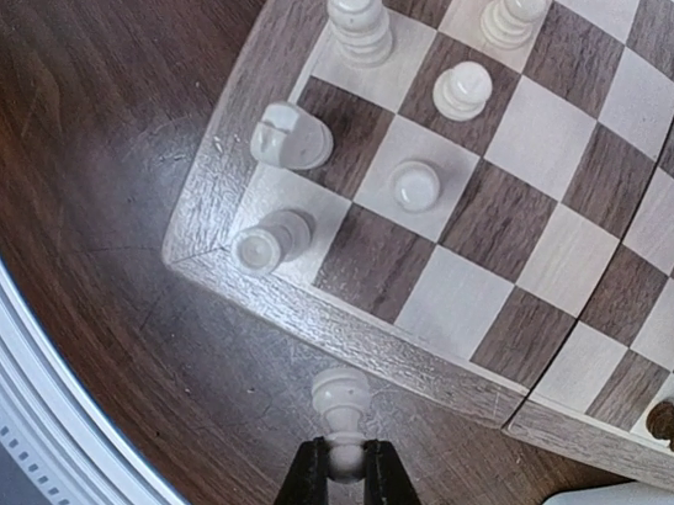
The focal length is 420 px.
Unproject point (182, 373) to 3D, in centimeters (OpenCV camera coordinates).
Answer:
(-7.1, 5.6, 18.0)

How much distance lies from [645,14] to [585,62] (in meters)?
0.035

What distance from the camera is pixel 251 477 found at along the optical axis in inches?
7.42

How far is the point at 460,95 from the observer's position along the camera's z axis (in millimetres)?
95

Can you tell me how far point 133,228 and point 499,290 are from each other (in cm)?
14.8

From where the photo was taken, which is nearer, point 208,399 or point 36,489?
point 208,399

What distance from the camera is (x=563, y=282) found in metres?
0.125

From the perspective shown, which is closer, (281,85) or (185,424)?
(281,85)

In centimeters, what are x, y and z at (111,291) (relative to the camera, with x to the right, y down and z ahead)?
(-10.5, 1.9, 17.6)

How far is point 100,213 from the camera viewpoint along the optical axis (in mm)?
168

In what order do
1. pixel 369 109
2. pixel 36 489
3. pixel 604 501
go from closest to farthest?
pixel 369 109
pixel 604 501
pixel 36 489

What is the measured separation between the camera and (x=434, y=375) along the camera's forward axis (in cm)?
13.8

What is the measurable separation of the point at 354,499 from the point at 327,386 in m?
0.032

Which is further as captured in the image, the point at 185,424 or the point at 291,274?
the point at 185,424

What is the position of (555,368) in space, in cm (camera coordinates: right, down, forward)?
(7.8, 4.2, 13.2)

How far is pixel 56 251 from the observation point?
0.577ft

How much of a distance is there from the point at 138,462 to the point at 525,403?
20.1 centimetres

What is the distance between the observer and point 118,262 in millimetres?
172

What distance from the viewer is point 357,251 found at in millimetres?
132

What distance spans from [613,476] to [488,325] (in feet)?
0.455

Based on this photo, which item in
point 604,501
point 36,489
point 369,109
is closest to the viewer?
point 369,109

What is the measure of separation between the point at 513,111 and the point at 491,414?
105mm

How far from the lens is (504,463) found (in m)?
0.171
